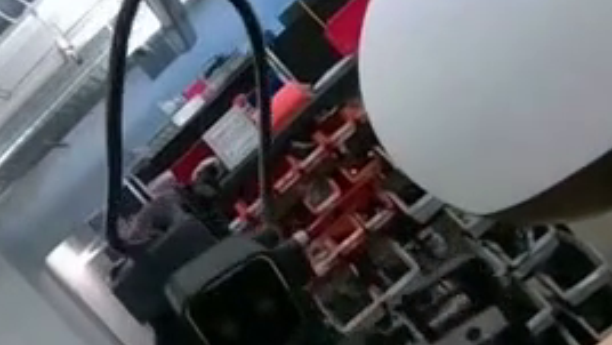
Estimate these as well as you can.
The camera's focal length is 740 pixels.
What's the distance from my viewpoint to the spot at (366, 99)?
0.487 m
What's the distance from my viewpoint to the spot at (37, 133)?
4.916 m
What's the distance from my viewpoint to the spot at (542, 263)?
2.195 m
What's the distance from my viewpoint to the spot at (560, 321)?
2.165 m
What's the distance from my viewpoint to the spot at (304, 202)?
2.230 m
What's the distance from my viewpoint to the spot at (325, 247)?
2.214 m
